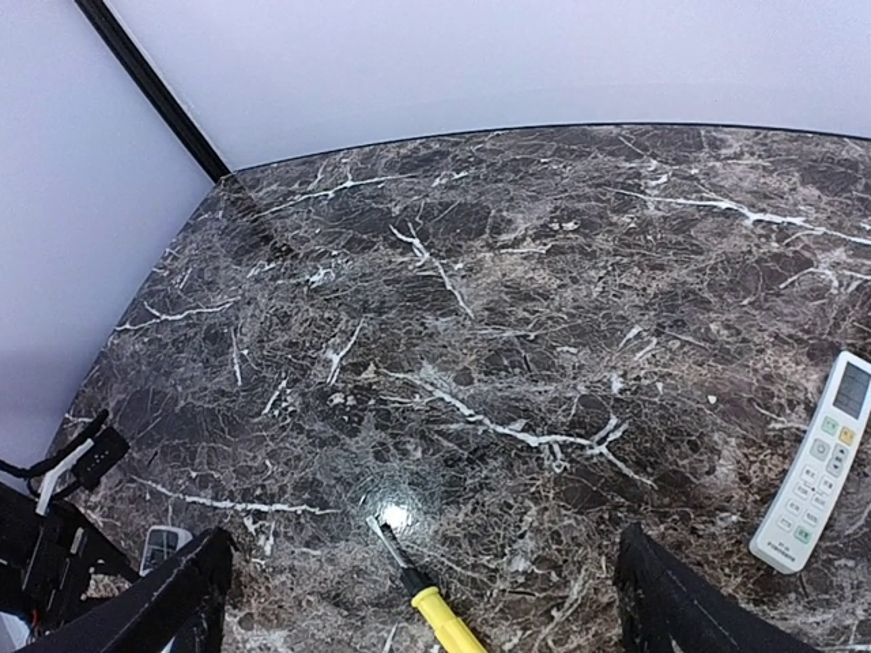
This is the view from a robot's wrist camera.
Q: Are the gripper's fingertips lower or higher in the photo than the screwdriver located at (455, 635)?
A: higher
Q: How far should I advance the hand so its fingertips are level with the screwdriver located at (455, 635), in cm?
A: 6.9 centimeters
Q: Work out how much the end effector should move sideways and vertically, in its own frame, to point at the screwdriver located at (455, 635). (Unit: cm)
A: 1.8 centimeters right, then 17.5 centimeters down
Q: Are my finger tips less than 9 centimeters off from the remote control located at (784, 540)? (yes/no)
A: no
